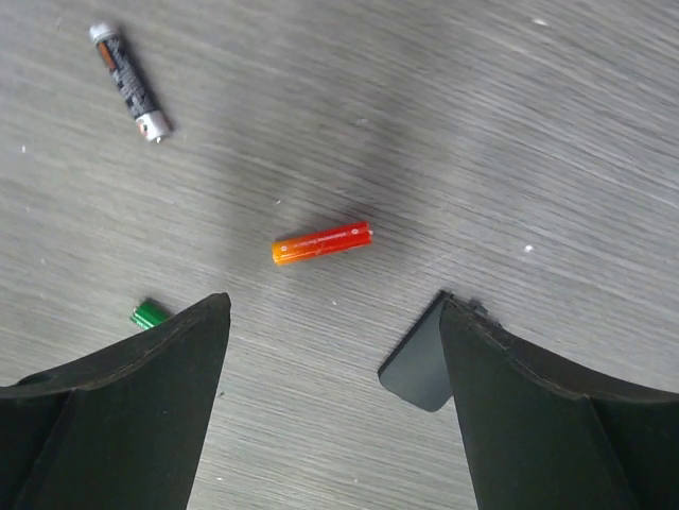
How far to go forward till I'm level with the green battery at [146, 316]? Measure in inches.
~0.6 in
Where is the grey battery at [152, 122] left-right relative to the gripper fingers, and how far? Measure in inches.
2.7 in left
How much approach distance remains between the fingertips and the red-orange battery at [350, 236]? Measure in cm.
~3.7 cm
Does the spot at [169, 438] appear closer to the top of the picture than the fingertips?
no
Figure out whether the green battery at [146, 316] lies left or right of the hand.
left
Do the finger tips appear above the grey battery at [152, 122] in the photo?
no
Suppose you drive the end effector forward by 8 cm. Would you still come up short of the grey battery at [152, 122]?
no
